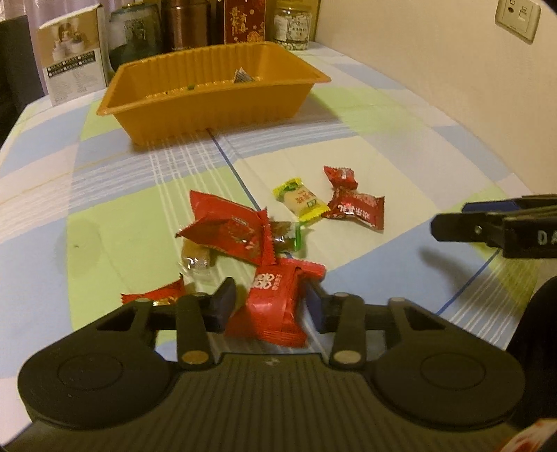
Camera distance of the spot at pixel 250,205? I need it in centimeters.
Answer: 22.9 centimeters.
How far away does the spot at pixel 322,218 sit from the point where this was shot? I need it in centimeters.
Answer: I'd say 22.1 centimeters.
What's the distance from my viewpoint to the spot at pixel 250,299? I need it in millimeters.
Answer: It's 150 millimeters away.
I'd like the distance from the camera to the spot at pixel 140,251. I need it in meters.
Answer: I'd estimate 0.186 meters.
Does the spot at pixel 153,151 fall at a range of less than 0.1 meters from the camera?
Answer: no
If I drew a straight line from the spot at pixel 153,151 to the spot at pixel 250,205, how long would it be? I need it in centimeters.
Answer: It's about 14.0 centimeters.
